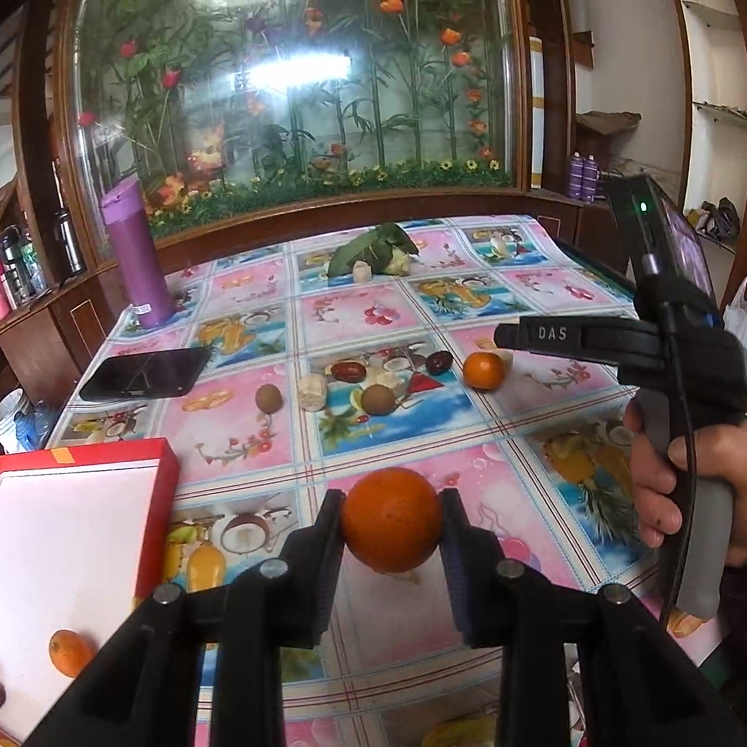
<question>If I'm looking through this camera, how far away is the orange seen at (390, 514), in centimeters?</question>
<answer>9.7 cm</answer>
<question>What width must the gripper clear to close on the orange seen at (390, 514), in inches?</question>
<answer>1.1 in</answer>
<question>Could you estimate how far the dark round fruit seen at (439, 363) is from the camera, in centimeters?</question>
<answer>31.1 cm</answer>
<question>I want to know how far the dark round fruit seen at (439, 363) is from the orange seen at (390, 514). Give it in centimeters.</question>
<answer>22.9 cm</answer>
